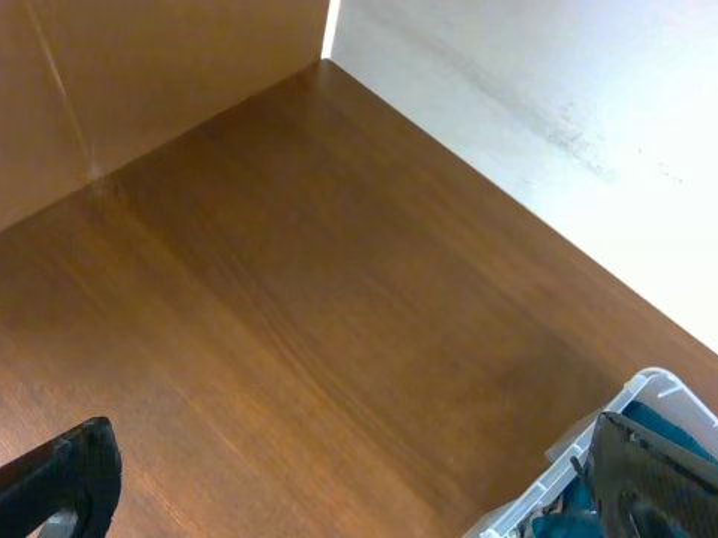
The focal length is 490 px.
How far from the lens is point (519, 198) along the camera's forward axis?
0.725 m

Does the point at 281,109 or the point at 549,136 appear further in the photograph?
the point at 281,109

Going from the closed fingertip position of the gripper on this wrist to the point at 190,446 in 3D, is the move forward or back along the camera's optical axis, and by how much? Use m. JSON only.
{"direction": "forward", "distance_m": 0.383}

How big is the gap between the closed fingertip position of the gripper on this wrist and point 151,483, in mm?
444

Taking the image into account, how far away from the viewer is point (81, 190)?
1.976ft

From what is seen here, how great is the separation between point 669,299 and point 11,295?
0.810 metres

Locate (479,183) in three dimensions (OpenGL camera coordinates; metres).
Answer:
(0.182, 0.130, -0.734)

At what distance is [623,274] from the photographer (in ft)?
2.238

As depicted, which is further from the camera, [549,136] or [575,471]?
[549,136]

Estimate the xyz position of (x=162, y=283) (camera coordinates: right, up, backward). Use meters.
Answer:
(-0.227, -0.016, -0.559)

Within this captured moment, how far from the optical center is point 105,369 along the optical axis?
1.640ft

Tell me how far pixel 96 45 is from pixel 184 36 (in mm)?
110

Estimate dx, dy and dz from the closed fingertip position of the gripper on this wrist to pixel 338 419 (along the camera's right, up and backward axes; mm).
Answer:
(-21, -126, -423)

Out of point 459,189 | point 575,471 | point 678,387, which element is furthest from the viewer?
point 459,189

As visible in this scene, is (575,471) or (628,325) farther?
(628,325)

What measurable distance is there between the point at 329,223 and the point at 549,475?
1.288ft

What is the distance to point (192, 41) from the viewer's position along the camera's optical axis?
58.7cm

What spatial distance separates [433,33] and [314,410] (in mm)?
518

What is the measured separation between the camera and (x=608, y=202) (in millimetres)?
635

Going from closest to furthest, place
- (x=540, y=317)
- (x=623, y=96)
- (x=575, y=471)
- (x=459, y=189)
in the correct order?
(x=575, y=471), (x=623, y=96), (x=540, y=317), (x=459, y=189)

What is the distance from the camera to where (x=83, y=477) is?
83mm

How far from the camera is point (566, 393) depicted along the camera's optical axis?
0.582 metres

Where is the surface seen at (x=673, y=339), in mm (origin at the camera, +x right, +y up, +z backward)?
(427, -96, -652)

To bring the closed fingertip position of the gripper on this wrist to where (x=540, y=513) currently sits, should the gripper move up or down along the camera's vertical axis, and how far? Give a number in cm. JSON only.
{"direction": "down", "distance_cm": 17.5}

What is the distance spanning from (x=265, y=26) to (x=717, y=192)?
1.963ft

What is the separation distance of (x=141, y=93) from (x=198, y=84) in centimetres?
8.4

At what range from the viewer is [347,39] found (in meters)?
0.772
